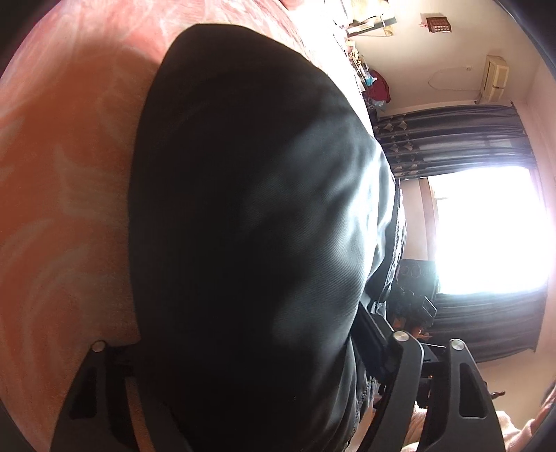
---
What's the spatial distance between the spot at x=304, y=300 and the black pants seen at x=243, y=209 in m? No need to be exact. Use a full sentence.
A straight line from the spot at x=304, y=300 to the black pants seen at x=243, y=209 would be 0.04 m long.

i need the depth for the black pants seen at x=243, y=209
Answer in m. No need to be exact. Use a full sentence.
In camera coordinates, the black pants seen at x=243, y=209 has a depth of 0.06 m.

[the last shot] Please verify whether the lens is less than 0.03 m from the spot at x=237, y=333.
No

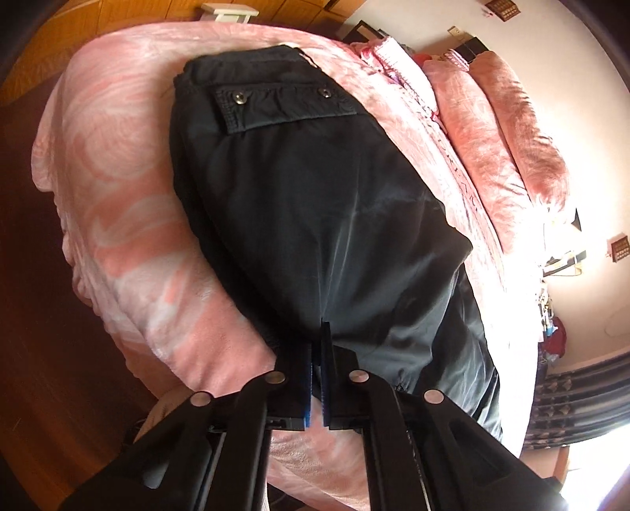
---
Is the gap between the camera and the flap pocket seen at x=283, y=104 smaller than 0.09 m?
No

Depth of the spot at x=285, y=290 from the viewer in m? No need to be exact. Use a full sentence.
The range from the camera to the spot at x=285, y=290 is 0.10 m.

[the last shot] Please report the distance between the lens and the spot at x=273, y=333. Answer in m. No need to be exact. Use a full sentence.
The camera sees the spot at x=273, y=333 at a depth of 0.12 m.

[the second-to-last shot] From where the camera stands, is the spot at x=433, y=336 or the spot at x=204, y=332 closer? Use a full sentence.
Between the spot at x=204, y=332 and the spot at x=433, y=336, the nearer to the camera turns out to be the spot at x=204, y=332.

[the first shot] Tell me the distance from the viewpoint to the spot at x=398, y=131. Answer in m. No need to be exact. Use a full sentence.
The distance from the camera to the spot at x=398, y=131 is 2.16 m.

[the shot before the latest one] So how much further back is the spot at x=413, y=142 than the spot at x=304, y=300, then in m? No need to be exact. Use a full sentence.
The additional distance from the camera to the spot at x=413, y=142, beyond the spot at x=304, y=300, is 1.98 m.

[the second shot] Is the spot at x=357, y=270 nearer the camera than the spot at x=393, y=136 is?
Yes

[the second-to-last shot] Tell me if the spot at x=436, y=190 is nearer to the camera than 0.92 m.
No

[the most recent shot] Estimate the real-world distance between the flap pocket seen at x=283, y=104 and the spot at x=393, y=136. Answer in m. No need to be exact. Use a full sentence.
The direct distance between the flap pocket seen at x=283, y=104 and the spot at x=393, y=136 works out to 0.24 m.

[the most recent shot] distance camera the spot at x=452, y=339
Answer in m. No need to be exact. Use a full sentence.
Relative to the camera, the spot at x=452, y=339 sits at a depth of 0.19 m.

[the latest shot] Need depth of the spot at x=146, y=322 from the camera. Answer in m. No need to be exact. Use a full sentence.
The distance from the camera to the spot at x=146, y=322 is 0.11 m.

